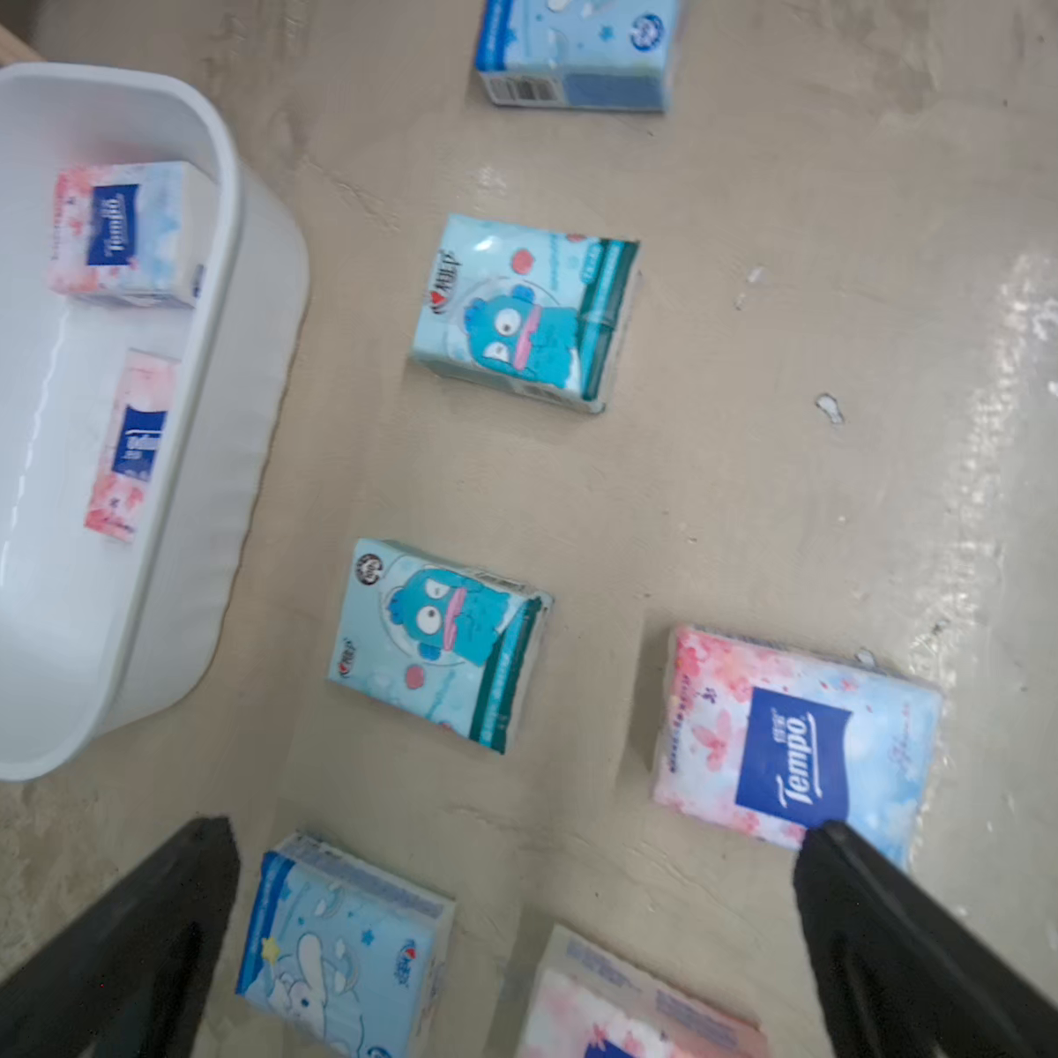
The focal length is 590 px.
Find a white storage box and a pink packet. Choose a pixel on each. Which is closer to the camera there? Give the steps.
White storage box: pixel (16, 629), depth ≈ 27.9 cm
Pink packet: pixel (152, 376), depth ≈ 23.4 cm
Comparison: 23.4 < 27.9
Answer: pink packet
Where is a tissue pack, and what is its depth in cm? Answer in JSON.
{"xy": [798, 740], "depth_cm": 17.0}
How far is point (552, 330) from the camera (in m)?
0.20
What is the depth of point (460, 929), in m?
0.22
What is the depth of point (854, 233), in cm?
20.0
